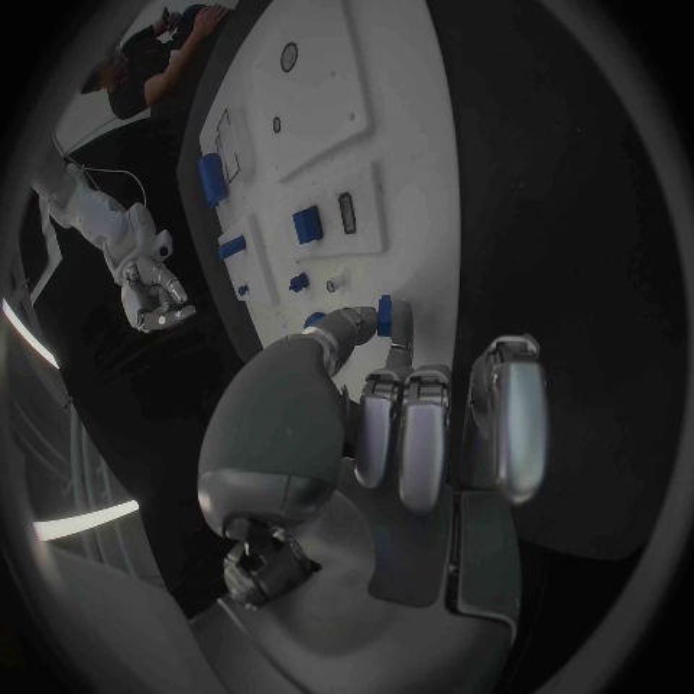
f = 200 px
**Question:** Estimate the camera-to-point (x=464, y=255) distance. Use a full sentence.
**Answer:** The range from the camera to point (x=464, y=255) is 106 millimeters.

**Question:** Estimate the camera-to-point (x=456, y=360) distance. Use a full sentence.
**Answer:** The range from the camera to point (x=456, y=360) is 143 millimeters.

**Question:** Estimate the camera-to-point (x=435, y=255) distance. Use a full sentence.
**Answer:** The range from the camera to point (x=435, y=255) is 113 millimeters.

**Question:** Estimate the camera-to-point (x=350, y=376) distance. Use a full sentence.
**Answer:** The range from the camera to point (x=350, y=376) is 233 millimeters.

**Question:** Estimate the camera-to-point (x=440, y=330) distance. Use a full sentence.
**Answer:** The range from the camera to point (x=440, y=330) is 136 millimeters.

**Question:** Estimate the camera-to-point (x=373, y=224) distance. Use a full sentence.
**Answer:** The range from the camera to point (x=373, y=224) is 122 millimeters.

